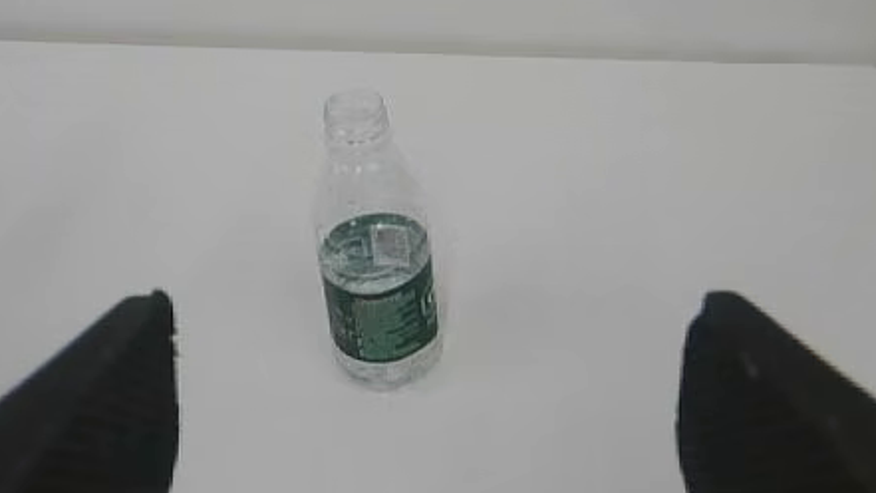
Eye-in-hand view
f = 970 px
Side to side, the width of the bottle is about 5.5 cm.
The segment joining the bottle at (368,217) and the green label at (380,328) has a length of 6.3 cm.
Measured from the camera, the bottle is 47.7 cm away.
